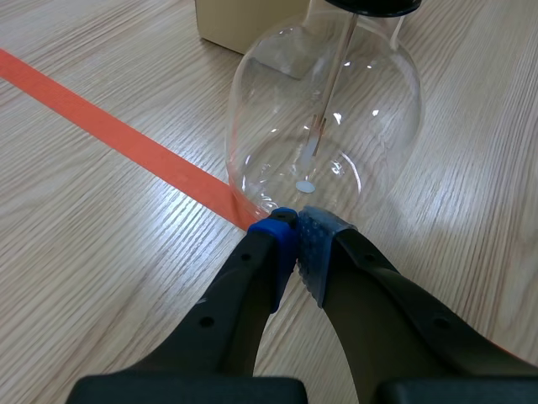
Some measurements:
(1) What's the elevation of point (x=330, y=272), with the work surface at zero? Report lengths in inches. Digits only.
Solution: 2.8
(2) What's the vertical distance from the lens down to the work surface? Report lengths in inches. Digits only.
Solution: 6.6
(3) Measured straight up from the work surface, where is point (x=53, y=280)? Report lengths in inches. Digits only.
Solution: 0.0
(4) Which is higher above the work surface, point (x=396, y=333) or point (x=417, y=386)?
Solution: point (x=417, y=386)
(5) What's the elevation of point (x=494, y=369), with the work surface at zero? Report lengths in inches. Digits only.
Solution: 4.4
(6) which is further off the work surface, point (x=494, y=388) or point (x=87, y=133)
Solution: point (x=494, y=388)
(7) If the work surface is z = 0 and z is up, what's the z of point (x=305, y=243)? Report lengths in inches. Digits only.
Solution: 2.5
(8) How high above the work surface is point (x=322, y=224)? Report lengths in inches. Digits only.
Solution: 3.0
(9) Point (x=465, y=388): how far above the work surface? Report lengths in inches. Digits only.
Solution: 4.7
